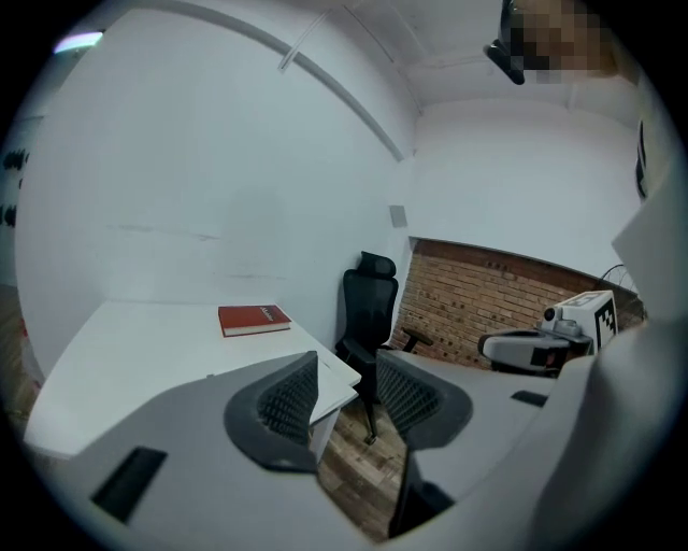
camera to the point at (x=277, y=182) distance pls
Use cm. about 65.3 cm
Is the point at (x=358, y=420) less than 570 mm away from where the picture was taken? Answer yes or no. no
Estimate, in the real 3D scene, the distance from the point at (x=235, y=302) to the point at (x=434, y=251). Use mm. about 1551 mm
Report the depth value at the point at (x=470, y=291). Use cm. about 115.5 cm
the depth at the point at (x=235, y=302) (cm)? about 64.8 cm
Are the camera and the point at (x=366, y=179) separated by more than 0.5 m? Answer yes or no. yes
